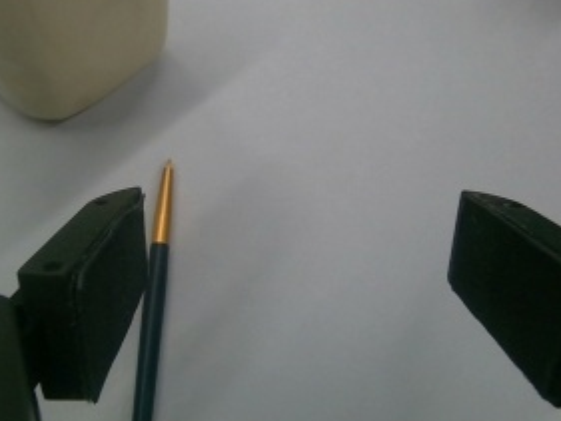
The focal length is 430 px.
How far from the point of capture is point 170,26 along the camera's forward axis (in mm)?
227

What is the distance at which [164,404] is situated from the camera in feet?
0.502

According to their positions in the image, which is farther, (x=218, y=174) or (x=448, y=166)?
(x=448, y=166)

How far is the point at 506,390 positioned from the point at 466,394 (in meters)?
0.019

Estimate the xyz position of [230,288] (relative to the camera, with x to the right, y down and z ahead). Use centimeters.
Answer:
(-2.1, 3.2, 17.6)

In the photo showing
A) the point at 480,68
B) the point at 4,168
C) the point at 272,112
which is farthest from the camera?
the point at 480,68

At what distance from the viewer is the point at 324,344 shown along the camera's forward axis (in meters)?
0.177

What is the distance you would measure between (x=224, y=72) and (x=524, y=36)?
0.204m

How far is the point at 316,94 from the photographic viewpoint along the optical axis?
23.0 centimetres

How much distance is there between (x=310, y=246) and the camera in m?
0.193

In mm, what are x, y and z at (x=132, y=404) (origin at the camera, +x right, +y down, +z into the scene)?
(-53, 69, 150)

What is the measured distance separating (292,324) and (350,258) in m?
0.041

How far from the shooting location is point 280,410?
162 mm

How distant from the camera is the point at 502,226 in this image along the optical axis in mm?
85

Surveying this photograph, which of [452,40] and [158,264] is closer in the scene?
[158,264]

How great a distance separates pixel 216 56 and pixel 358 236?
118 millimetres

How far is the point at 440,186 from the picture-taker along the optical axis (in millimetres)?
224
